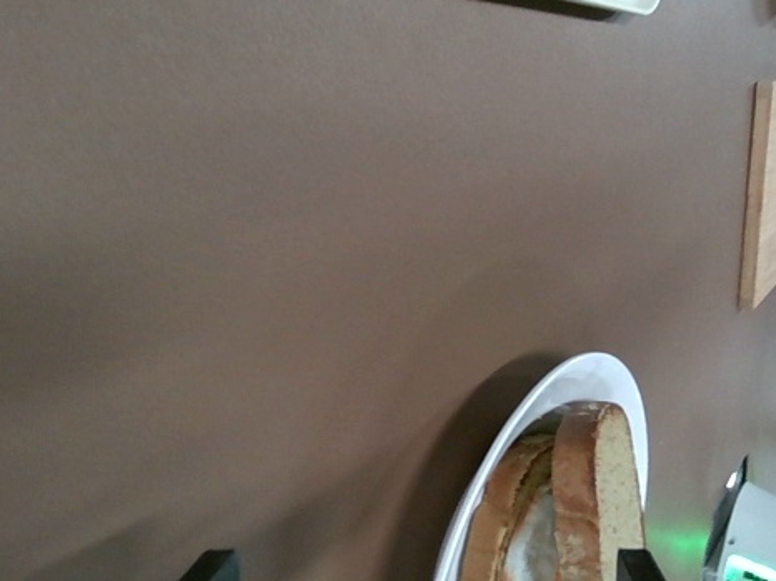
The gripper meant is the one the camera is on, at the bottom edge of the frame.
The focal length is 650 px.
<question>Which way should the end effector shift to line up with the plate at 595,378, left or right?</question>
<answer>Right</answer>
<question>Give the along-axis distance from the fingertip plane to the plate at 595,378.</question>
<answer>Approximately 16.6 cm</answer>
